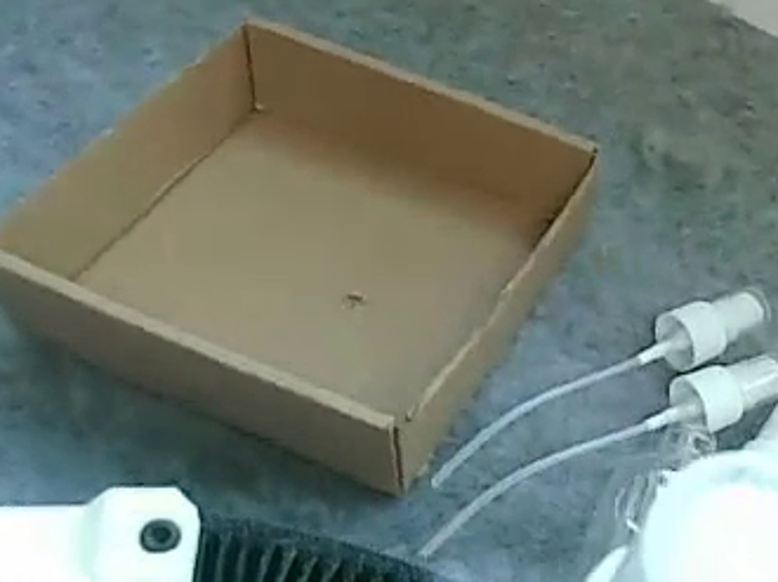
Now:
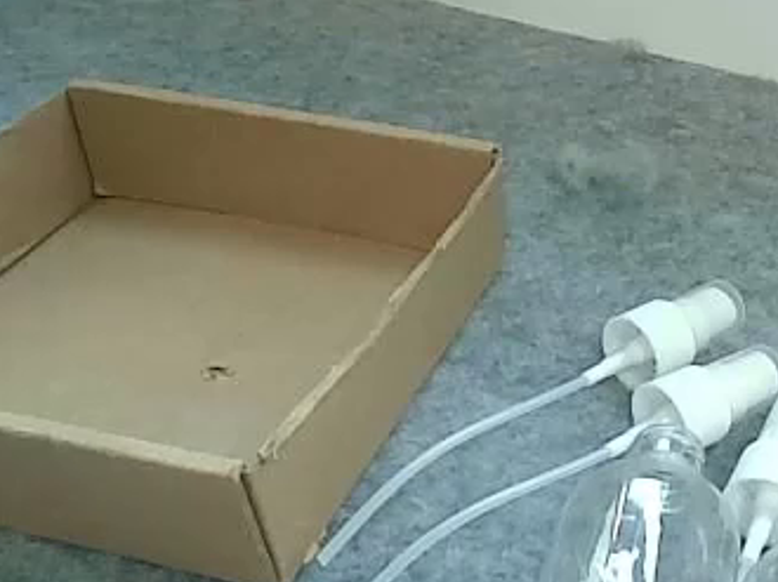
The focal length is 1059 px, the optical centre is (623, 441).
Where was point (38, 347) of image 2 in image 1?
[218, 257]
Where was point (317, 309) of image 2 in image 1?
[433, 254]
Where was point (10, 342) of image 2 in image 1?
[195, 249]
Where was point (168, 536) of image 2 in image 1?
[327, 449]
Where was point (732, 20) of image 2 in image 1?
out of view
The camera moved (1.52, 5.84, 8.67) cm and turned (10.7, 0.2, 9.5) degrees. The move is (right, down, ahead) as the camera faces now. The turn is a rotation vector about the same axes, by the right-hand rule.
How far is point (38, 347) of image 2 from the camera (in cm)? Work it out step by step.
In image 1: (218, 257)
Lens distortion: small
Corrected for the turn = (218, 257) rotated by (-10.7, -0.2, -9.5) degrees = (209, 524)
Shift in y = 524 - 347 = 177 px
Pixels from centre = 524 - 441 = 83 px
Depth = (focal length * move down - pixels from centre * move ahead) / shift = (1059 * 5.84 - 83 * 8.67) / 177 = (6184.56 - 719.61) / 177 = 5464.95 / 177 = 30.9 cm
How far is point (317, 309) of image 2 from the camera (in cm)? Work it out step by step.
In image 1: (433, 254)
Lens distortion: small
Corrected for the turn = (433, 254) rotated by (-10.7, -0.2, -9.5) degrees = (420, 486)
Shift in y = 486 - 309 = 177 px
Pixels from centre = 486 - 441 = 45 px
Depth = (focal length * move down - pixels from centre * move ahead) / shift = (1059 * 5.84 - 45 * 8.67) / 177 = (6184.56 - 390.15) / 177 = 5794.41 / 177 = 32.7 cm
